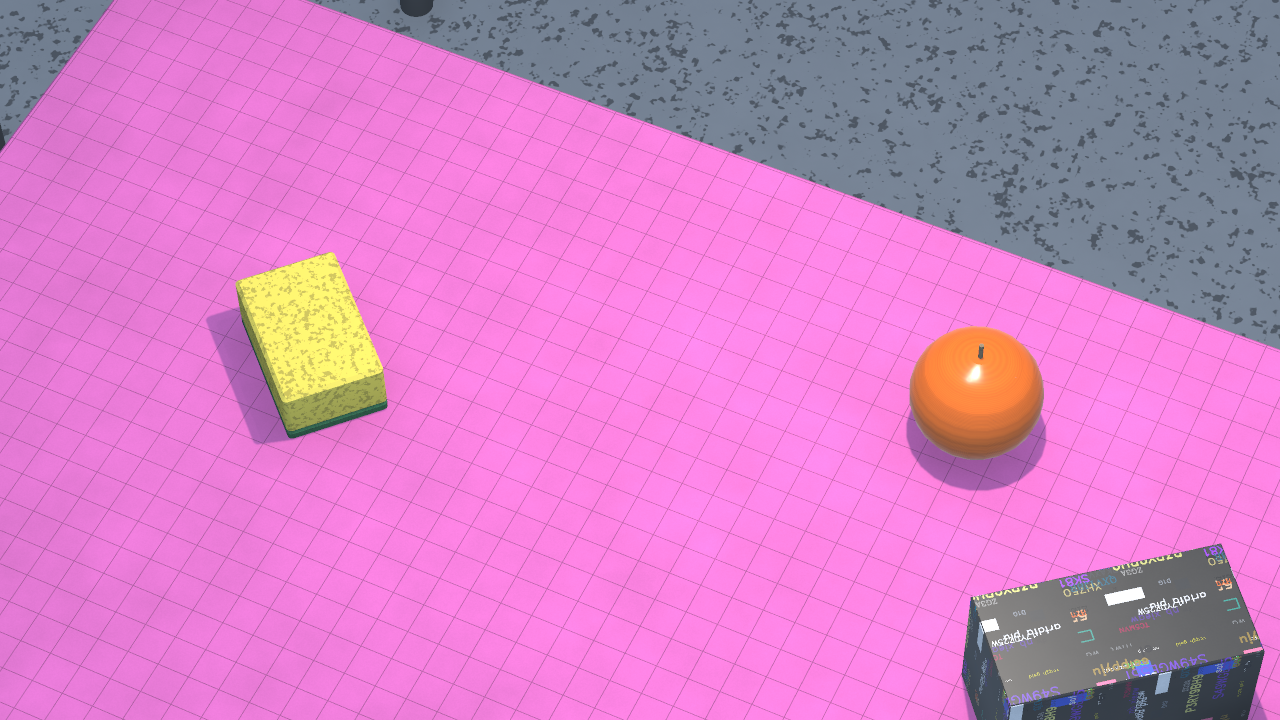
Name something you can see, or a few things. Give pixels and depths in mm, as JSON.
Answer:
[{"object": "box", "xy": [1117, 644], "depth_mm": 1690}]

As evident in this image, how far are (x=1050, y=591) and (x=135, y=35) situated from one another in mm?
660

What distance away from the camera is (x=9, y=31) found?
2.958 m

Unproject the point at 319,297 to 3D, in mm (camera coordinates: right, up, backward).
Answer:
(-171, 33, -1868)

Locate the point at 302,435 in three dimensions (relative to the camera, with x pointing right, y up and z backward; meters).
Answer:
(-0.180, -0.040, -1.859)

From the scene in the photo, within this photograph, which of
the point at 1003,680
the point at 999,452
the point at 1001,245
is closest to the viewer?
the point at 1003,680

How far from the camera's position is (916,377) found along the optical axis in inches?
71.65

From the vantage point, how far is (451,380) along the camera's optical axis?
1.880 metres

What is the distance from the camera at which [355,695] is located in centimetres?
176.7

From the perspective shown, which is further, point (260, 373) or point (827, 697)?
point (260, 373)

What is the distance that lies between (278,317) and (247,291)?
25mm

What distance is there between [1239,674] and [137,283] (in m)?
0.640

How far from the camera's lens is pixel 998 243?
2810mm

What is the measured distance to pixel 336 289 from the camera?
1871 mm

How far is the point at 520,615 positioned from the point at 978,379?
0.869ft

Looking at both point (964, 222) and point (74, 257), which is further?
point (964, 222)

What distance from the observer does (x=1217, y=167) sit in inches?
112.32

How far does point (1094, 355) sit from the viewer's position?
1884mm
